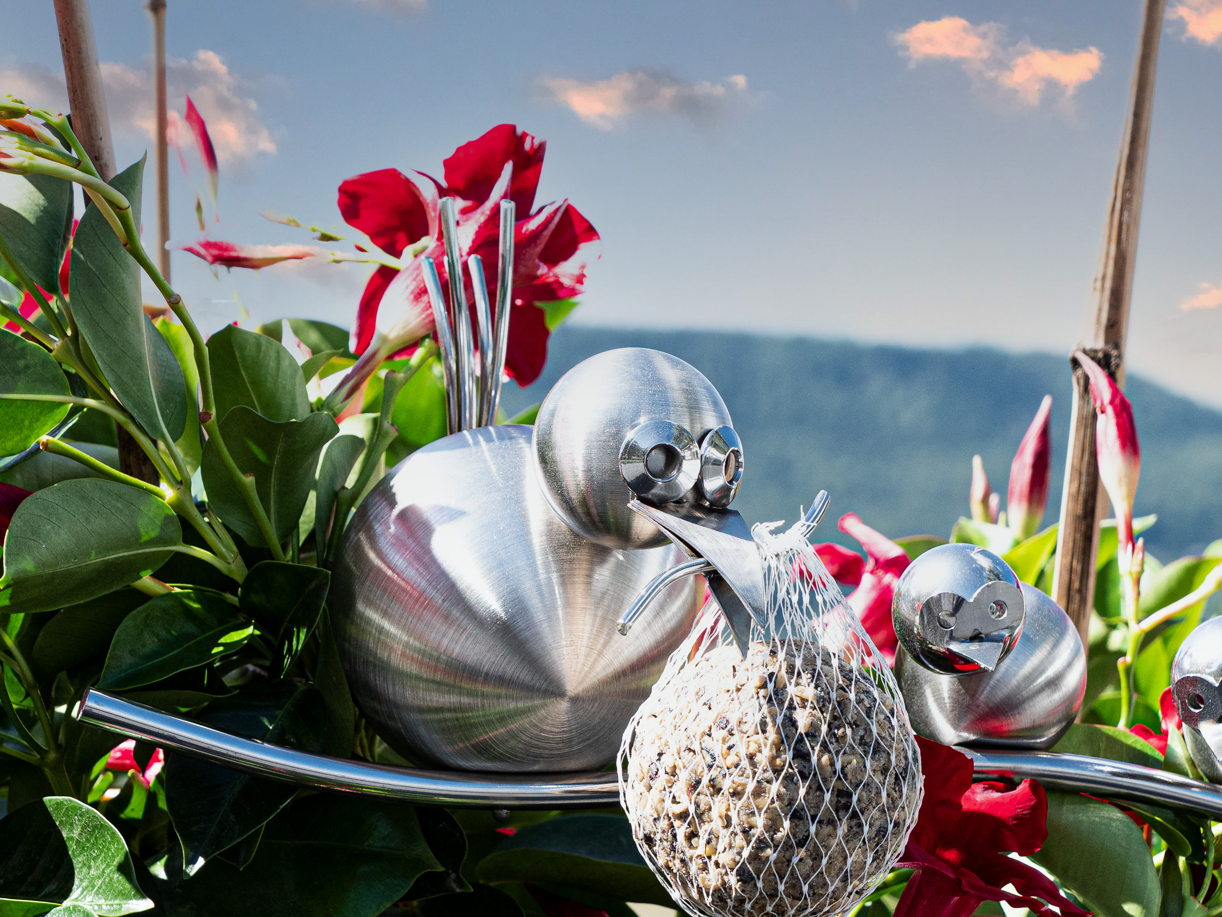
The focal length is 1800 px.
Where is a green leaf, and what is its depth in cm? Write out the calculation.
Location: (124, 321)
Endpoints: (89, 202), (159, 433)
Size in the image = √((159 − 89)² + (433 − 202)²) = 241 px
Physical size ≈ 6.3 cm
Distance from the camera = focal length × physical size / size in the image = 1800 × 6.3 / 241 = 47.1 cm
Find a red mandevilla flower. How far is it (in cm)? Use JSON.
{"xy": [962, 872], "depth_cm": 41.8}
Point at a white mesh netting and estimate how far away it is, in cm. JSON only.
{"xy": [773, 762], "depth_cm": 36.5}
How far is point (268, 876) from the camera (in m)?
0.470
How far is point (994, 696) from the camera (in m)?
0.446
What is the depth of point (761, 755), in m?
0.365
